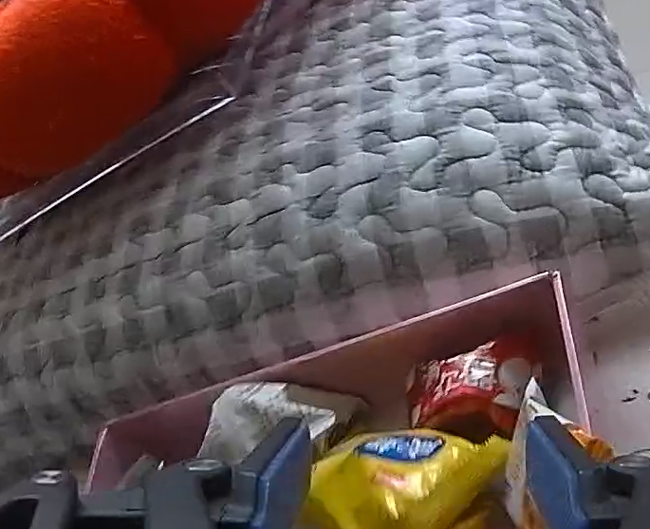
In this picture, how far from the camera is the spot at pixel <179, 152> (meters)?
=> Approximately 0.429 m.
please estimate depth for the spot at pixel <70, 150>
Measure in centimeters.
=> Approximately 41.4 cm.
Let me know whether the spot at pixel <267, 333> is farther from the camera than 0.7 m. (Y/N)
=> N.
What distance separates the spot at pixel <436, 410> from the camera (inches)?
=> Approximately 10.1 in.
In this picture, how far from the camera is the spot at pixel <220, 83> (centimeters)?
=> Approximately 41.2 cm.
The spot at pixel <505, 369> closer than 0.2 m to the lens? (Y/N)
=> N.
